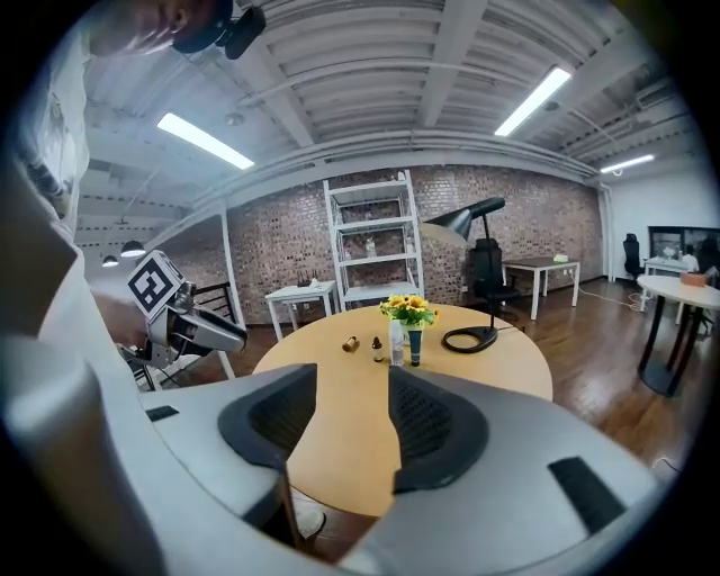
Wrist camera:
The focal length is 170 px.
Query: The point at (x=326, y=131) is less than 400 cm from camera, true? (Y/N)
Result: Y.
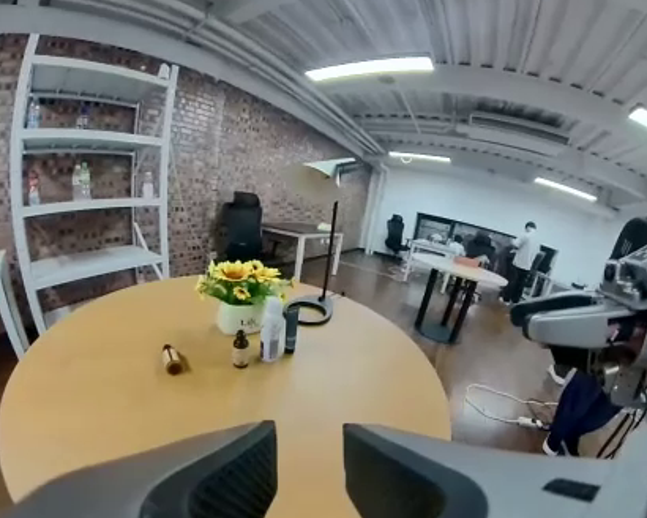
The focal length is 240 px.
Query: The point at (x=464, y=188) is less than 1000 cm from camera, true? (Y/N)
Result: Y.
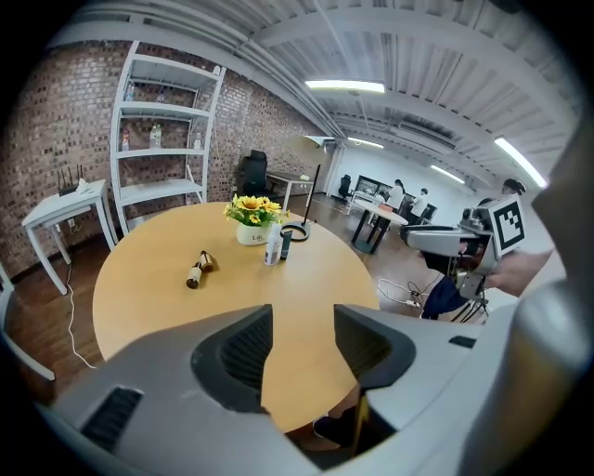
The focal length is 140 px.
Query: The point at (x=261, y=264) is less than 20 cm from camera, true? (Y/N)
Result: N.
